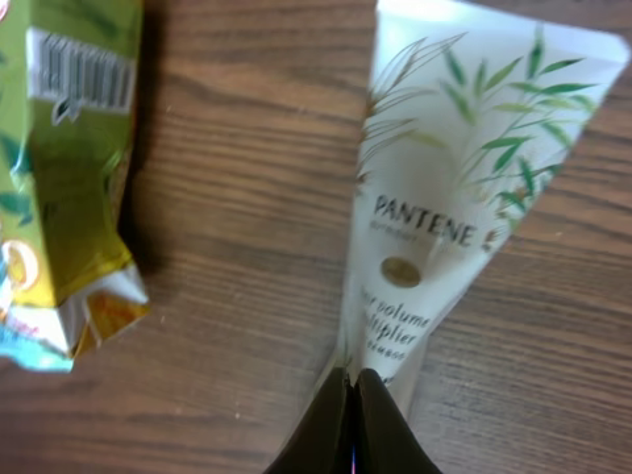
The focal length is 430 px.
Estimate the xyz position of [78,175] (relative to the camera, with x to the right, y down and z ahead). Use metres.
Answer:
(-0.083, -0.021, 0.156)

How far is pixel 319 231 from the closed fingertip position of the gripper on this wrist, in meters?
0.092

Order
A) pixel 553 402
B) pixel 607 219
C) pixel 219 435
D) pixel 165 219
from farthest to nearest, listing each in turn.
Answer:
1. pixel 219 435
2. pixel 165 219
3. pixel 553 402
4. pixel 607 219

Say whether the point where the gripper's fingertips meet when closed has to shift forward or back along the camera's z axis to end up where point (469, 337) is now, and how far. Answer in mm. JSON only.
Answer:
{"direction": "forward", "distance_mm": 76}

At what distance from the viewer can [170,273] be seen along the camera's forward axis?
0.205 m

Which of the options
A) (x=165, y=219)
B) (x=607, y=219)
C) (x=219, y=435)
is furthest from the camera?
(x=219, y=435)

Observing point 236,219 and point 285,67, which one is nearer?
point 285,67

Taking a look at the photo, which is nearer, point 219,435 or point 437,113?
point 437,113

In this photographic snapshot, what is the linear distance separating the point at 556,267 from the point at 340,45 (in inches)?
4.60

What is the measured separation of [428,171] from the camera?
15.8cm

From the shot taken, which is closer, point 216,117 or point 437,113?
point 437,113

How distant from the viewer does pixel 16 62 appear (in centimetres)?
13.3

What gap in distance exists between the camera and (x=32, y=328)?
155 millimetres

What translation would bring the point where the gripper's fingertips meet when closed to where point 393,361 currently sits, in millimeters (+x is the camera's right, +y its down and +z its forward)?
(25, 19, 87)

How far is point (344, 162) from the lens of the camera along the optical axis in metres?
0.169

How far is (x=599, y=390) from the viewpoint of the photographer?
160 mm

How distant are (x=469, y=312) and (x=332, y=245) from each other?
62 millimetres

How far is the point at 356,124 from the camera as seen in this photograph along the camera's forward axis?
16.4 centimetres

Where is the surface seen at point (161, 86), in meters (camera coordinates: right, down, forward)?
(-0.064, -0.063, 0.184)

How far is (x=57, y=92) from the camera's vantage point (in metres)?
0.140

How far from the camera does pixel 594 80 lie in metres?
0.136

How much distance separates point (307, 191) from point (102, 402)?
0.167 metres

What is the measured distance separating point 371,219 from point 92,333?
11.3 centimetres

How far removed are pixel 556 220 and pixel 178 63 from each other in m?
0.161

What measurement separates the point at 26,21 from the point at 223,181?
81 millimetres

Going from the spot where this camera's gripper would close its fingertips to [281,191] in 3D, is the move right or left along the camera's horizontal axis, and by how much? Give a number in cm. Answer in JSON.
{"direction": "left", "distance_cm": 2.2}

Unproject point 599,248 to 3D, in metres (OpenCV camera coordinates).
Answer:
(0.104, 0.004, 0.148)
